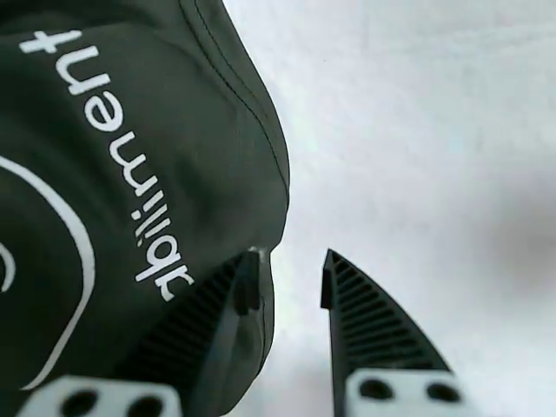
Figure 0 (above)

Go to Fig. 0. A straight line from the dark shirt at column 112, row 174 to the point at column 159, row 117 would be 2.7 centimetres long.
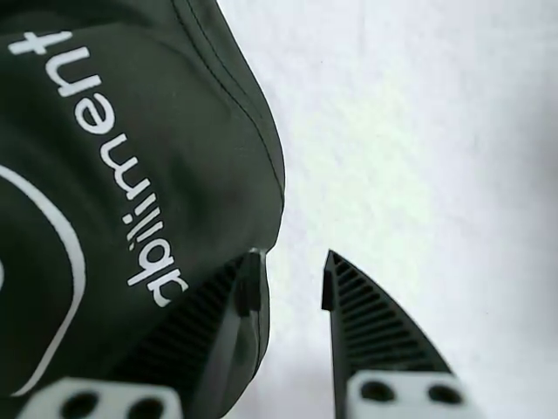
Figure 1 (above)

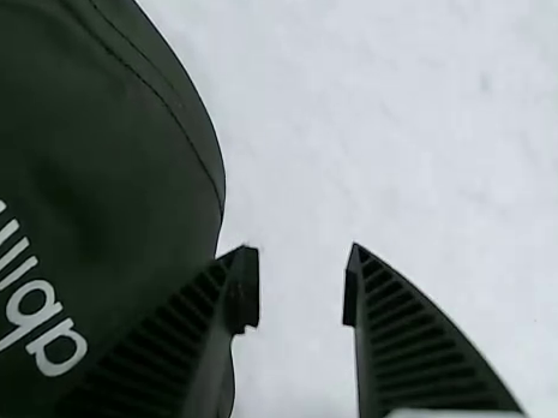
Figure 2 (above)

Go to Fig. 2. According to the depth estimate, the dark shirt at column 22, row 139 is 13.7 centimetres from the camera.
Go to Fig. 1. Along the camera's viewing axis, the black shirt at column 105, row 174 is 12.3 centimetres out.
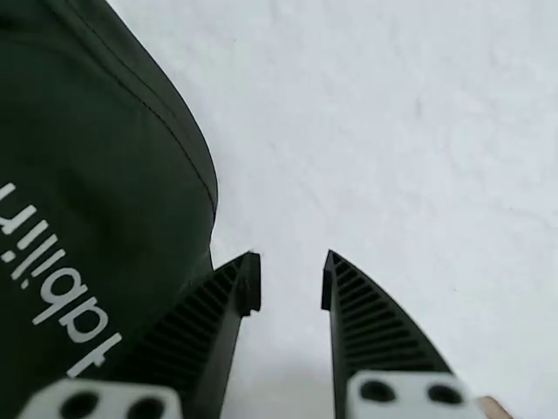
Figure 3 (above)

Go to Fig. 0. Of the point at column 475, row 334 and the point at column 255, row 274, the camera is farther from the point at column 475, row 334.
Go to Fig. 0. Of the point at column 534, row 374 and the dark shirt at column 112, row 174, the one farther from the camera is the point at column 534, row 374.
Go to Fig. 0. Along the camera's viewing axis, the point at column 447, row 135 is 18.0 centimetres out.
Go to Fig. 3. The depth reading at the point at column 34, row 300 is 12.5 centimetres.
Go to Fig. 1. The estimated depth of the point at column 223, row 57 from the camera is 16.2 centimetres.
